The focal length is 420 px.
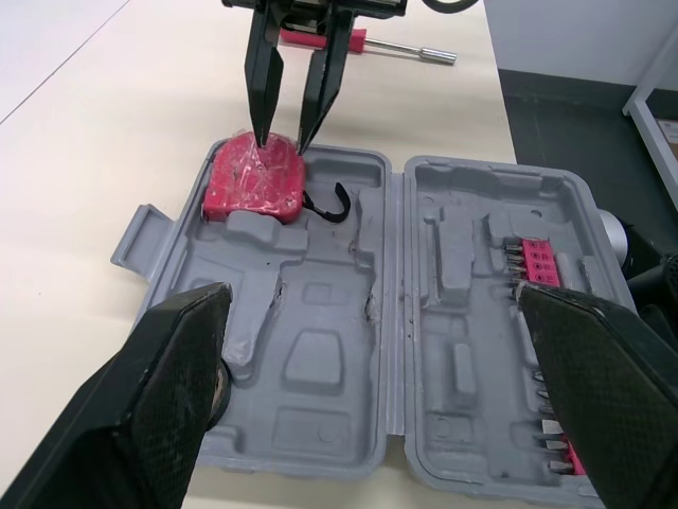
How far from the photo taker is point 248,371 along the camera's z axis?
196mm

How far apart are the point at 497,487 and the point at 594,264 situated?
138 millimetres

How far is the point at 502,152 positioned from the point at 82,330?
11.73 inches

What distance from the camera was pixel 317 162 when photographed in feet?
0.915

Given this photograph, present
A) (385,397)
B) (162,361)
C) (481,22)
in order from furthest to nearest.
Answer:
(481,22) → (385,397) → (162,361)

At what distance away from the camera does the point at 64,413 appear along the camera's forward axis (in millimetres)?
57

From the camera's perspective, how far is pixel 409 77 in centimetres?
37.3

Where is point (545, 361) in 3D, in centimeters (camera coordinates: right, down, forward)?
(4.4, 2.2, 9.0)

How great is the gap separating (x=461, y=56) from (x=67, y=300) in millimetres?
385

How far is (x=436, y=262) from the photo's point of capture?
232 mm

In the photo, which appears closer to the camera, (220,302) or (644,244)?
(220,302)

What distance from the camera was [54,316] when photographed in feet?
0.702

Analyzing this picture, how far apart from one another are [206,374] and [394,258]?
158 millimetres

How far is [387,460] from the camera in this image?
183mm

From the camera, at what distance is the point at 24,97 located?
333mm

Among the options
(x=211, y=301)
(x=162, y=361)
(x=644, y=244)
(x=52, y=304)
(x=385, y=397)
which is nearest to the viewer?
(x=162, y=361)

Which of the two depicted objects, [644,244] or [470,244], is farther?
[644,244]

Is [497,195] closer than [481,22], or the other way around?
[497,195]

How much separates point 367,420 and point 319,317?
0.057 m

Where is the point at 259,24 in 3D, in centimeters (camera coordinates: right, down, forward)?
(-4.3, -12.2, 21.5)

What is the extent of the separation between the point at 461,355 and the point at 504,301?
46 millimetres

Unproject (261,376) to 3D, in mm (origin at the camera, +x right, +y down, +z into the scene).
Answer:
(-38, 56, 196)

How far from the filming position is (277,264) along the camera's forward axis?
234mm
